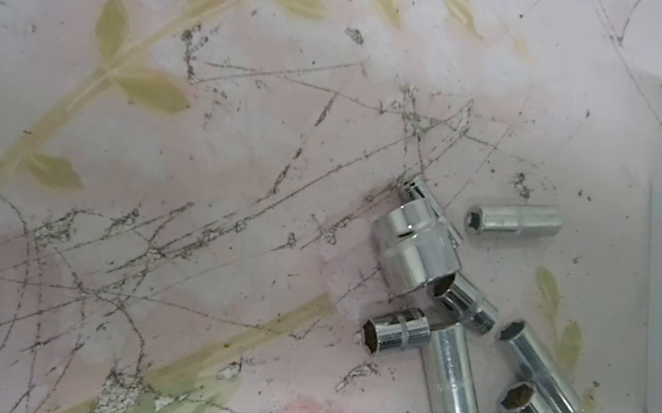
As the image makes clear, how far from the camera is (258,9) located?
243 mm

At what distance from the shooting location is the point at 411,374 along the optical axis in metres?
0.24

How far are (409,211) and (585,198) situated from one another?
0.13 m

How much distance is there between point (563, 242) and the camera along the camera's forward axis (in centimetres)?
28.6

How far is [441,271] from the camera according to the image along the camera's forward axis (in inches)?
8.51

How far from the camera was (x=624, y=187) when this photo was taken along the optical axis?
0.31 m

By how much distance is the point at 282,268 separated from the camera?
225 mm

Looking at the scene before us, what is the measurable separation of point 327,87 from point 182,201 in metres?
0.08

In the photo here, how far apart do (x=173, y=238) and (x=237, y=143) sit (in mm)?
47

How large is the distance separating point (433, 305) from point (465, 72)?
4.42 inches

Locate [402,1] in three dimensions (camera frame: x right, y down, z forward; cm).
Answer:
(3.3, -9.2, 27.3)

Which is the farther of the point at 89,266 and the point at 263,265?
the point at 263,265

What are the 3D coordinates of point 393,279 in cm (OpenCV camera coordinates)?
(2.6, 2.9, 22.4)

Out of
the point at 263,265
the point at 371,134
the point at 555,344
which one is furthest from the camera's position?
the point at 555,344

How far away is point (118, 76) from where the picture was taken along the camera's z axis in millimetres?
214

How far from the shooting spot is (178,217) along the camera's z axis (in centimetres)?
21.3

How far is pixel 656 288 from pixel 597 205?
5.3cm

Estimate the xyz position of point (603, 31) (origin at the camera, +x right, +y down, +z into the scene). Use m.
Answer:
(0.154, -0.092, 0.322)

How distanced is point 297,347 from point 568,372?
148 millimetres

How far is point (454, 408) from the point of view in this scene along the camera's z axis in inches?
8.88

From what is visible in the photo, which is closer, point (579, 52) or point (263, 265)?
point (263, 265)

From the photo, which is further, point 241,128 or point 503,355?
point 503,355

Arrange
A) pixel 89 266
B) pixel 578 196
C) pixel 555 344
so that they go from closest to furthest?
pixel 89 266 → pixel 555 344 → pixel 578 196
